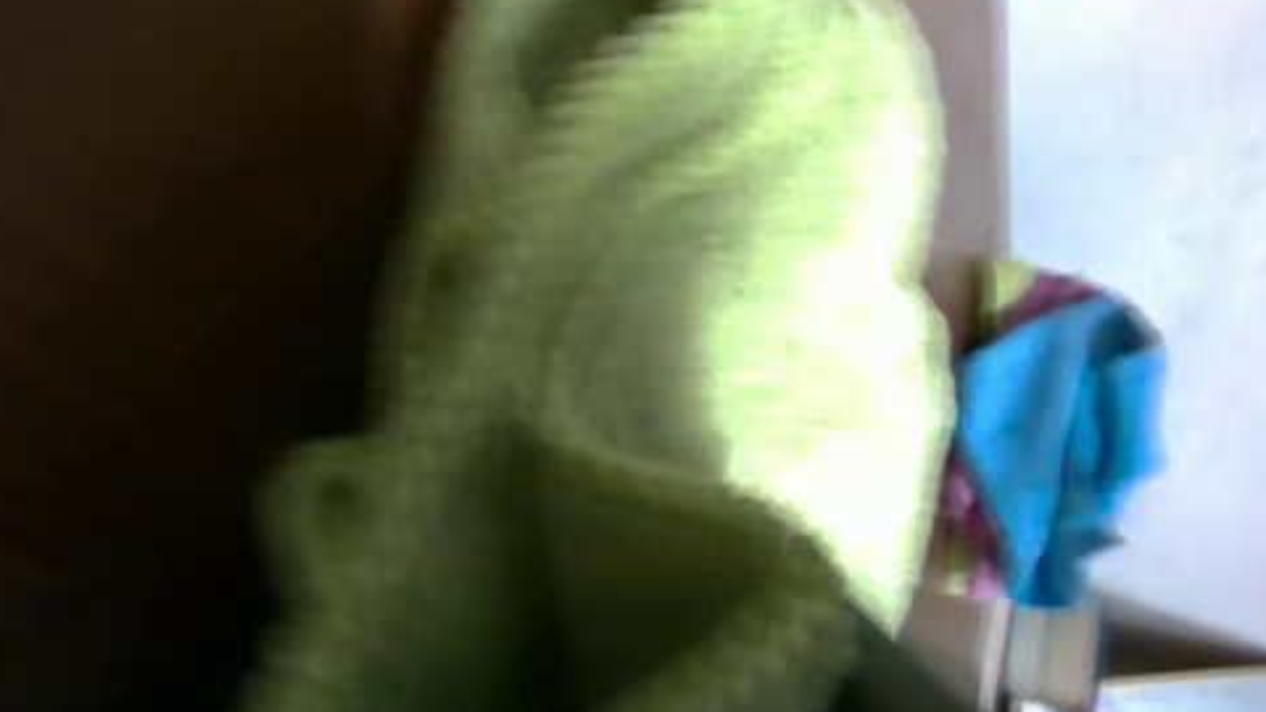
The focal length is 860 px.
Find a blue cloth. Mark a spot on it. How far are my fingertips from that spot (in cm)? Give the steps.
Where the fingertips would meet: pixel (530, 577), depth ≈ 9.5 cm
Blue cloth: pixel (1056, 433), depth ≈ 46.9 cm
Forward = object depth - fingertip depth = 46.9 - 9.5 = 37.4 cm
Right of the fingertips ≈ 28.6 cm
Down from the fingertips ≈ 5.4 cm
Straight-line distance = sqrt(forward^2 + right^2 + down^2) = sqrt(37.4^2 + 28.6^2 + 5.4^2) = 47.4 cm
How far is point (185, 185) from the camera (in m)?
0.079
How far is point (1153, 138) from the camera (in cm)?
53.9
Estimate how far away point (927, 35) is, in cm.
32.5
